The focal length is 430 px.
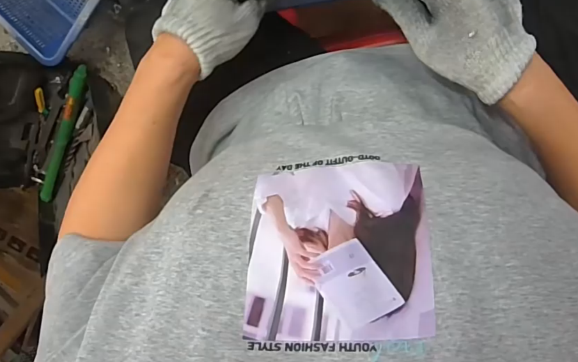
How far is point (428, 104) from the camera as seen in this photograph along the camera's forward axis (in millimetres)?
309

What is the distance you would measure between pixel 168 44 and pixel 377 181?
19.2cm

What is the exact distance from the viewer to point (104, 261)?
293mm

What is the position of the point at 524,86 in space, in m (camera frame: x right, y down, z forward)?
(0.159, -0.054, 0.249)

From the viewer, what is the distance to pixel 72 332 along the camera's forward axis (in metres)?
0.239

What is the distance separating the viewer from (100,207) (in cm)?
31.7

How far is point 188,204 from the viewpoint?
10.00 inches

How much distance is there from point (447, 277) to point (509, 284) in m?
0.032

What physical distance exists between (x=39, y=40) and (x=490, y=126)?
79.9cm

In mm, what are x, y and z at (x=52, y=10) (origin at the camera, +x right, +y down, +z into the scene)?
(-489, -340, 737)

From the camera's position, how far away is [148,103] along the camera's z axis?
0.312m

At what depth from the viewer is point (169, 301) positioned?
21.8cm

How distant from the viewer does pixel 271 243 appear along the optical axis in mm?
225

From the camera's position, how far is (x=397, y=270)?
205 mm

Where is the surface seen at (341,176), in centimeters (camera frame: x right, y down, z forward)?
(2.9, -0.2, 23.8)
